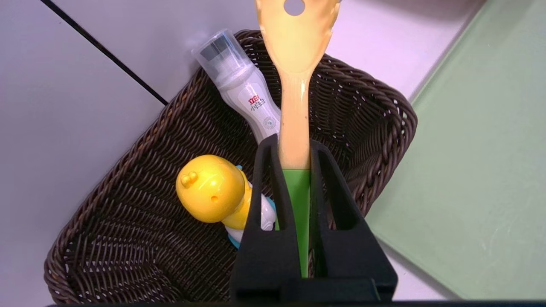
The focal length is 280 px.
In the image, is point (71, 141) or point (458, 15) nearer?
point (71, 141)

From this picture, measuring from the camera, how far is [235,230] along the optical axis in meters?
0.26

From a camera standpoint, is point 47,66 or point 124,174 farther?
point 124,174

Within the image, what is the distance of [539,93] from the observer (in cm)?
27.7

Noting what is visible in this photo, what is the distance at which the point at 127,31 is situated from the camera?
0.674ft

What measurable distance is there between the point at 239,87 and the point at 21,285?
27.9 cm

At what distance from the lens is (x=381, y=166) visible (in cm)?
20.1

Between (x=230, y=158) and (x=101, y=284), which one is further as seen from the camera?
(x=230, y=158)

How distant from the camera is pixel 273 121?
0.26 metres

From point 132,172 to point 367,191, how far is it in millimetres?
211

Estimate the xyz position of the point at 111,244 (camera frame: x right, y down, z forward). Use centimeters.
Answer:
(-16.2, 9.1, 27.6)

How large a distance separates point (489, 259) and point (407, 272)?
0.225ft

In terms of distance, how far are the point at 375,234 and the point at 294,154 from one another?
196mm

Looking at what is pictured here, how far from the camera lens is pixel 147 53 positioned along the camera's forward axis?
0.23 meters

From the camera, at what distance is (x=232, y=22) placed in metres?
0.27

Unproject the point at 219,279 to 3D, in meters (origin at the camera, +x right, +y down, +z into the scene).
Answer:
(-0.055, 0.131, 0.288)

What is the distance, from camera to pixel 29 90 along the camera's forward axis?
0.596 ft

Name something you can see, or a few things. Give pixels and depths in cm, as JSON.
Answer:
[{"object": "basket", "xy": [383, 128], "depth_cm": 22.4}, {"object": "spoon", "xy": [294, 85], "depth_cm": 12.3}]
